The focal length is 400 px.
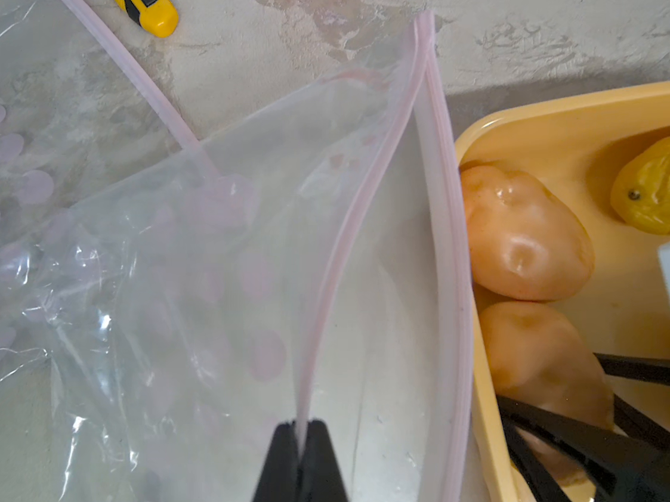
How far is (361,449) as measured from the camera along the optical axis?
265 millimetres

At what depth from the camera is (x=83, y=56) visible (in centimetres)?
30.6

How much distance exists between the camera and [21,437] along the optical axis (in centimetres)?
25.3

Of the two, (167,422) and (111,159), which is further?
(111,159)

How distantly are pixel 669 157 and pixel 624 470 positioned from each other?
0.632 ft

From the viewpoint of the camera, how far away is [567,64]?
32.7cm

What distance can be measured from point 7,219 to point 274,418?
239mm

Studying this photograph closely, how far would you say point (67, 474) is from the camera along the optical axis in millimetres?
251

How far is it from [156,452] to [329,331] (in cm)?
13.3

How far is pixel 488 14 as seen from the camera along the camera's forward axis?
1.093 ft

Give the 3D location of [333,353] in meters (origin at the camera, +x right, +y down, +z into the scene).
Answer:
(-0.003, 0.063, 0.275)

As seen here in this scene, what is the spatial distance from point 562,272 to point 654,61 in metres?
0.219

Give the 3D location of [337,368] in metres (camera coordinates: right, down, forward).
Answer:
(0.000, 0.072, 0.273)

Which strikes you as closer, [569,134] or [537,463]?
[537,463]

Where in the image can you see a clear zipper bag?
[230,306]

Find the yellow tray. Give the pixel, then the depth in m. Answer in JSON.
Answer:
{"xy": [552, 111], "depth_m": 0.244}

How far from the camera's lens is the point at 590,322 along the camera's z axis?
11.20 inches

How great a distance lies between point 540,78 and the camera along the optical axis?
1.060 ft

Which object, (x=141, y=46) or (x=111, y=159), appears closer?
(x=111, y=159)
